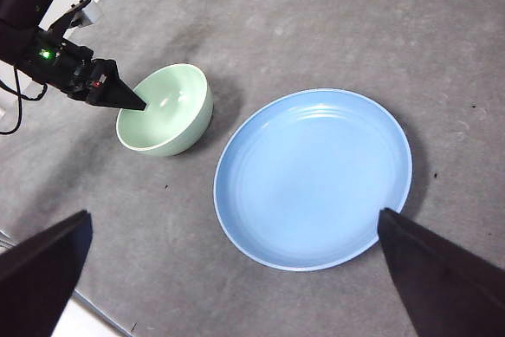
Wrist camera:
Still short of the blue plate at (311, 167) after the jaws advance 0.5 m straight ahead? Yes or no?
no
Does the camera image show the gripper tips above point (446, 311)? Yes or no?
yes
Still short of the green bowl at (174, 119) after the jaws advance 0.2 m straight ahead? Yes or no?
yes
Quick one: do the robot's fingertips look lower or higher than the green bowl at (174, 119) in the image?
lower
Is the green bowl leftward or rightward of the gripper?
left
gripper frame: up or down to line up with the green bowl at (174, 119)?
down
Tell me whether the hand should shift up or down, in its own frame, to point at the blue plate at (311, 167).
down
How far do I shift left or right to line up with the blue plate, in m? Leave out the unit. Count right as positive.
+0.08
